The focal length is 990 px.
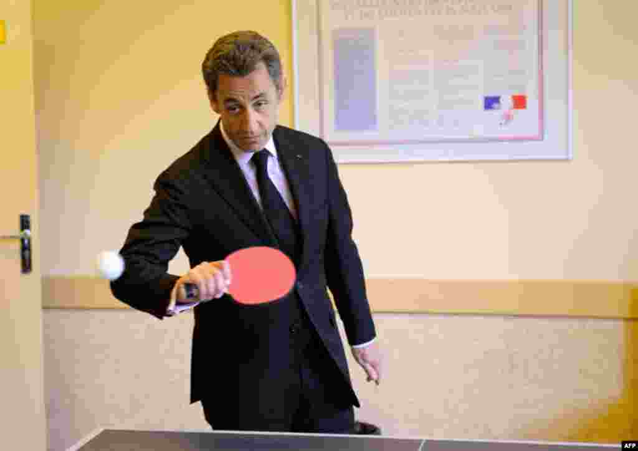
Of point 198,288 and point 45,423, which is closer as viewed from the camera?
point 198,288

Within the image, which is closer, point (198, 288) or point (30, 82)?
point (198, 288)

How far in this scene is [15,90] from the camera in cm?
381

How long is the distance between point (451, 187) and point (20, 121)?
1.68m

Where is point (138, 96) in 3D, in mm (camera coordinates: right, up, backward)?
(-736, 525, -4023)

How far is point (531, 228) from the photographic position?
147 inches

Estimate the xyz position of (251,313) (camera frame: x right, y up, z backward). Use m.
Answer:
(-0.16, -0.21, -2.38)

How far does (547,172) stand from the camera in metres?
3.69

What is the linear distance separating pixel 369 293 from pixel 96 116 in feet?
4.40

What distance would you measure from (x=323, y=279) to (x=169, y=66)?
1.78 metres

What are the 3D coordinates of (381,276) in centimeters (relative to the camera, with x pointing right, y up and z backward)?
(25, -20, -386)

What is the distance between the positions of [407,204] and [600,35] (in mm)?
943

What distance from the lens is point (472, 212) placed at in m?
3.77

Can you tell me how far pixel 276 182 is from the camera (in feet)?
8.04

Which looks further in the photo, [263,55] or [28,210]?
[28,210]

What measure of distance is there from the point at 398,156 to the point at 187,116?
874mm

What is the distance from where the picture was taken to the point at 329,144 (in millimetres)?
3854

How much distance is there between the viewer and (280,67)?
2.37 metres

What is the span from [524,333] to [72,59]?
7.01 feet

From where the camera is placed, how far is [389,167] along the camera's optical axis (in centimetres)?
383

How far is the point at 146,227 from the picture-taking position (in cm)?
229
